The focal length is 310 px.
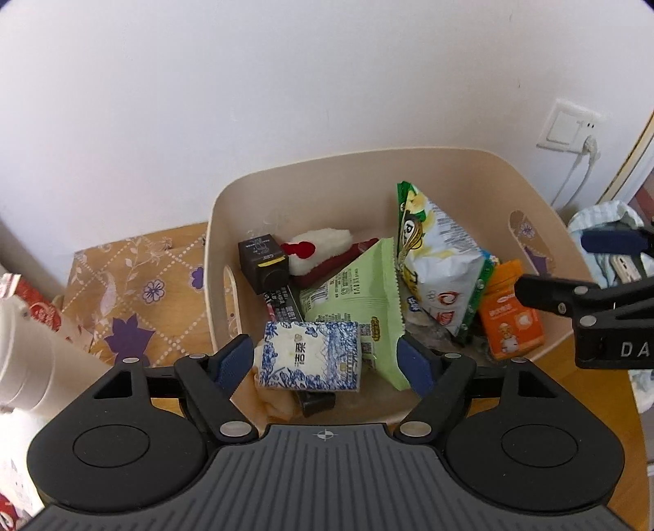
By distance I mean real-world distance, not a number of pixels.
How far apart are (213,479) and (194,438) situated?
0.013 metres

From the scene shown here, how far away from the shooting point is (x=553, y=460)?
42 mm

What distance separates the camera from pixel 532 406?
61mm

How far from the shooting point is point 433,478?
0.149ft

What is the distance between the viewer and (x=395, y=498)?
0.042 metres

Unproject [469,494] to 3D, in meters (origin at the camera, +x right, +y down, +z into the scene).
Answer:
(0.025, 0.040, 0.040)

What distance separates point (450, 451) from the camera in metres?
0.052

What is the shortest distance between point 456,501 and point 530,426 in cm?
3.0

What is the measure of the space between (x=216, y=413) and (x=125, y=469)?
29 millimetres

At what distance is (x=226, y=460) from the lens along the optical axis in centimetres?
5.0

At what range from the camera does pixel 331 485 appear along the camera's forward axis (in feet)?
0.151

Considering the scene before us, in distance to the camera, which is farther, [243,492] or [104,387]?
[104,387]

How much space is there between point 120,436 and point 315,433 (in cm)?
4.6

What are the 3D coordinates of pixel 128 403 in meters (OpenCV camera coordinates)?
(-0.053, 0.034, 0.062)

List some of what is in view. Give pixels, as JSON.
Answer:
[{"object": "red tuft", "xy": [319, 246]}, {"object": "green-and-white crinkled snack bag", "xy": [440, 265]}, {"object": "orange carton", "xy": [511, 315]}, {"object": "blue-and-white patterned tissue pack", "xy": [311, 355]}, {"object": "tan floral cloth", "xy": [139, 277]}, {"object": "cream plastic bin", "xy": [470, 171]}]

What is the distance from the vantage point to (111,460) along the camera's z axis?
4.1 cm
